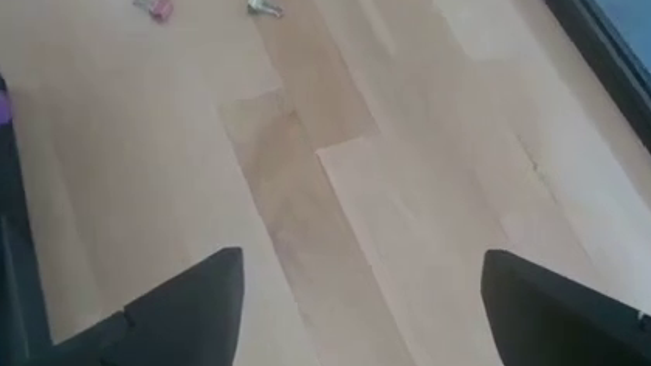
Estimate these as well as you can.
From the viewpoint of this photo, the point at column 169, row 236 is 270 mm away.
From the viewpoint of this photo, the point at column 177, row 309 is 76 mm away.
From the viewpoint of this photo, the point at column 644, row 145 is 368 mm away.
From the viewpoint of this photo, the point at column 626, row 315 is 75 mm away.
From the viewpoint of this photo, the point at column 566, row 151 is 349 mm away.
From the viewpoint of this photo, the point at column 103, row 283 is 253 mm away.
